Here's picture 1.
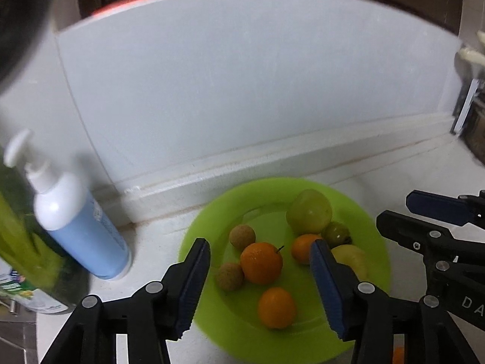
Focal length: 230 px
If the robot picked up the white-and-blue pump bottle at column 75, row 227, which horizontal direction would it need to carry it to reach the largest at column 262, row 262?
Right.
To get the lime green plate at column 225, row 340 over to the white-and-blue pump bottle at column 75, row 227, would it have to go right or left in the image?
Left.
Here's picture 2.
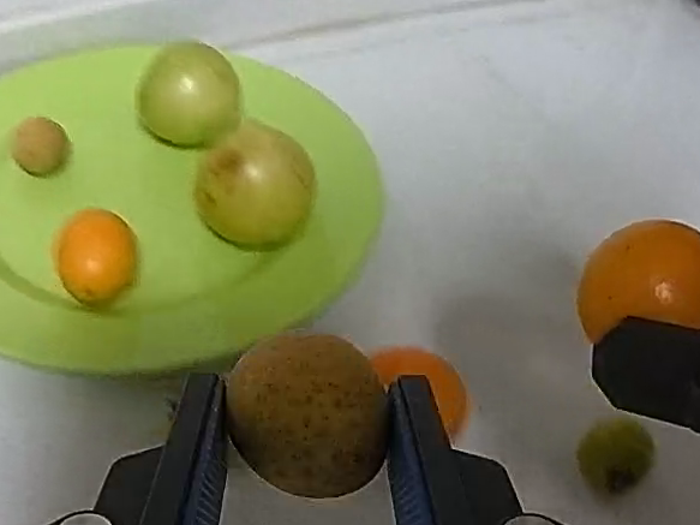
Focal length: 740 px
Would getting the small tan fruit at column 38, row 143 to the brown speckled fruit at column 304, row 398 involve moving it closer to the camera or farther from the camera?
Closer.
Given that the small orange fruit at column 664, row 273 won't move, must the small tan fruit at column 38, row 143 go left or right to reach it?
Right.
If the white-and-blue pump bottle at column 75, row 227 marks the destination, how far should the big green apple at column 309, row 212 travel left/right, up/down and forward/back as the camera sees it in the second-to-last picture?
Left by 20.3 cm, down by 0.8 cm, back by 8.3 cm.
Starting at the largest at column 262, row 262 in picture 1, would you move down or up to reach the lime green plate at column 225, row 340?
Down.
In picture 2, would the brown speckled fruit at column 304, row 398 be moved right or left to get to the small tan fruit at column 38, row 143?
Left.
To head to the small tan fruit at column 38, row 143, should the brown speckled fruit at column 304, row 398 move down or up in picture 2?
Up.
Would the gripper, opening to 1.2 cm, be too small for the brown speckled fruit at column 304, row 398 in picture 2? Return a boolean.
True
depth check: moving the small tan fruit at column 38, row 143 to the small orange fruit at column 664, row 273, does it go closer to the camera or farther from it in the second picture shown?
Closer.
